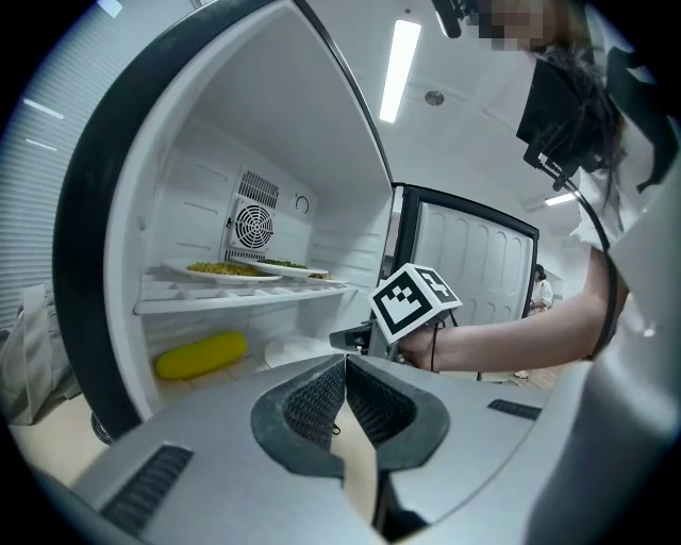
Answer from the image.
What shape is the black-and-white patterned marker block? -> A cube
Estimate the true distance between the plate located at (293,349) and the point at (359,201). -> The actual distance between the plate located at (293,349) and the point at (359,201) is close to 38.1 cm.
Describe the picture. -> A fisheye view over a gripper's jaws shows an open fridge with plates of food on a shelf and a yellow corn cob below, while a person at the right reaches out with a device bearing a patterned marker cube.
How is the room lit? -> Brightly, by ceiling lights
